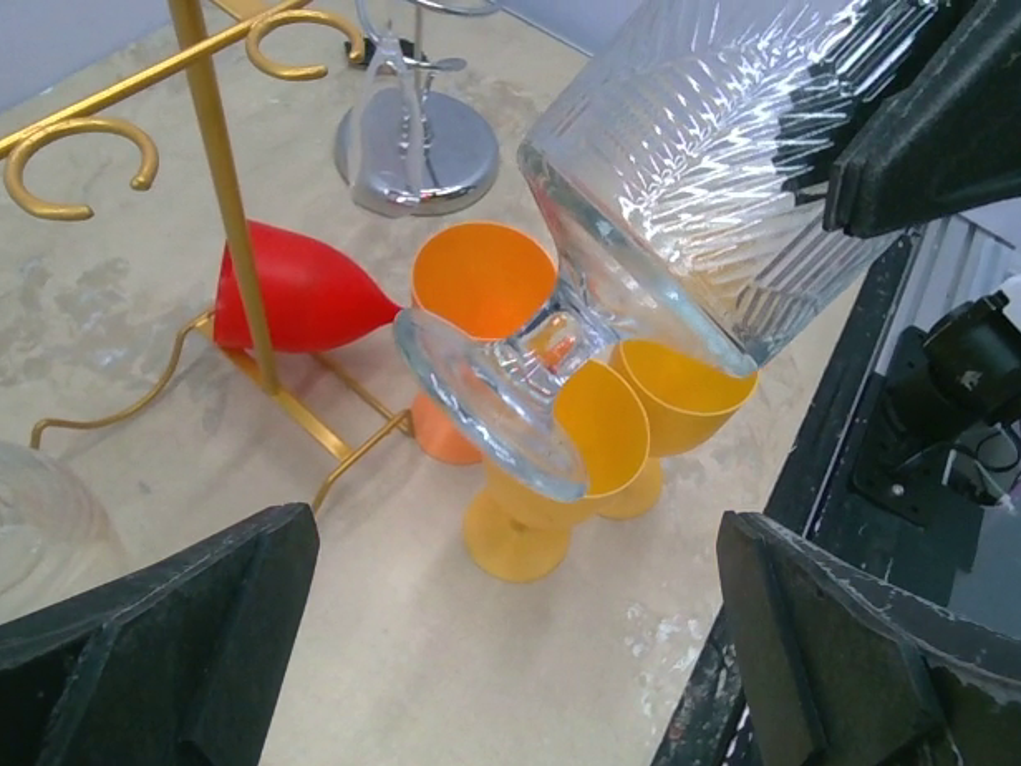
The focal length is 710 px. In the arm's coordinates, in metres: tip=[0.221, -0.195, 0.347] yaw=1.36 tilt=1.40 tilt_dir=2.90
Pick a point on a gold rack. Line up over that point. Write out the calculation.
Gold rack: pixel (40, 133)
Going straight down, the gripper lands at: (436, 734)
Error right in the picture ~ -0.123 m
Error up in the picture ~ 0.093 m
Picture right, in the arm's axes = (cos(yaw), sin(yaw)) = (cos(1.36), sin(1.36)) = (0.209, 0.978)
Picture up, in the arm's axes = (-sin(yaw), cos(yaw)) = (-0.978, 0.209)
Move = error right * picture right + error up * picture up = -0.123 * (0.209, 0.978) + 0.093 * (-0.978, 0.209) = (-0.117, -0.101) m
New position = tip + move = (0.221, -0.195) + (-0.117, -0.101) = (0.104, -0.296) m
Length of the move = sqrt((-0.117)**2 + (-0.101)**2) = 0.155 m
Lined up to begin with (within 0.02 m)? 0.155 >= 0.02, so no
